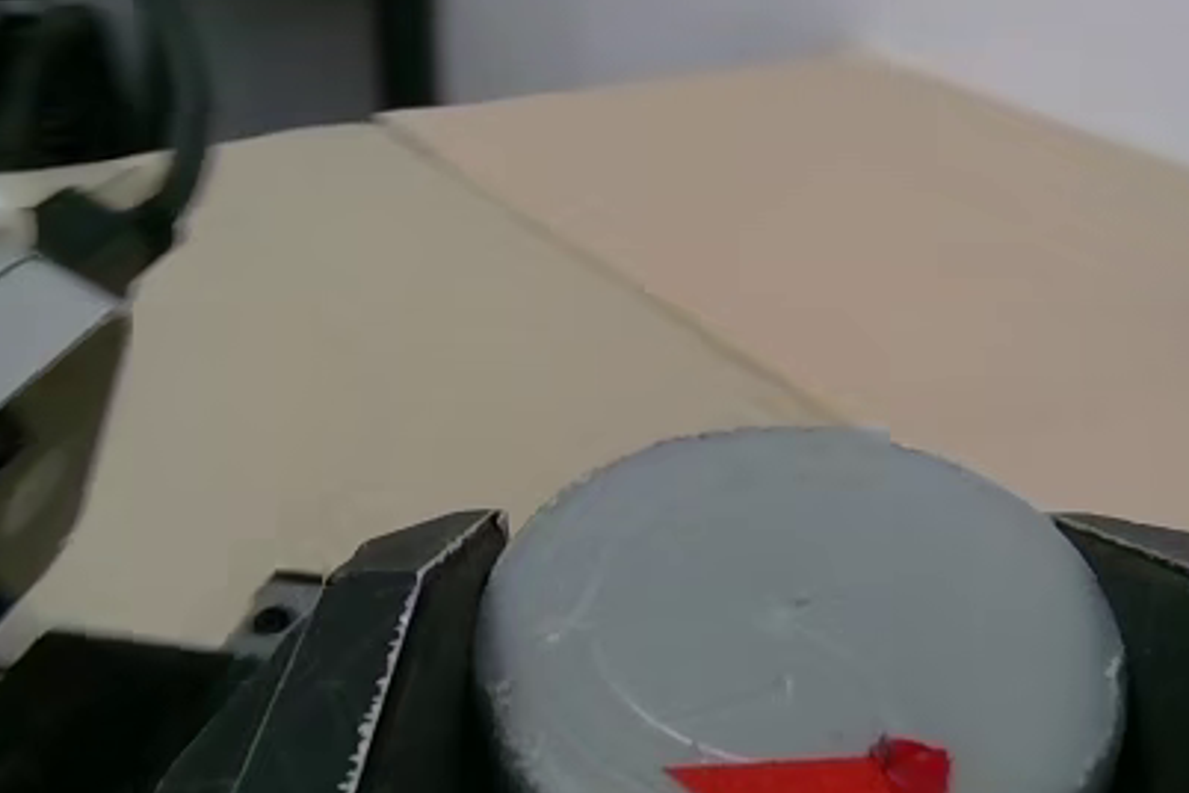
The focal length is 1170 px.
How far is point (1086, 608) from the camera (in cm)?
8.3
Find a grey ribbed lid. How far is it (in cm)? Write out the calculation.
Position in the image: (800, 664)
Endpoints: (486, 701), (1119, 701)
Span in pixels = 1119 - 486 = 633 px
Actual span ≈ 4.2 cm
Depth = focal length · actual span / span in pixels = 1170 · 4.2 / 633 = 7.8 cm
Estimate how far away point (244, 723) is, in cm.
6.5
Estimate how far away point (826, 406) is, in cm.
43.2
